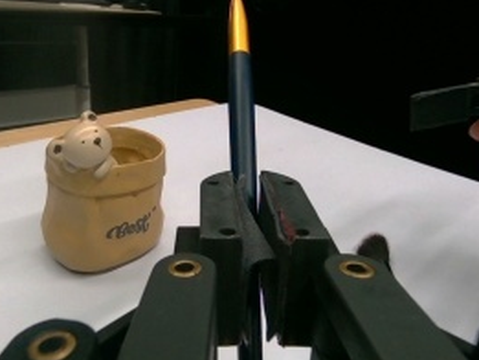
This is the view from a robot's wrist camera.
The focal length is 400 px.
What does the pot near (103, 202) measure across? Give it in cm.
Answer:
7.3
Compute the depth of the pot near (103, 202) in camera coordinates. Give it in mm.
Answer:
244
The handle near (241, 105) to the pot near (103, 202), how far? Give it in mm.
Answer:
161
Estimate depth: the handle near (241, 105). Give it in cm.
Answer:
10.3
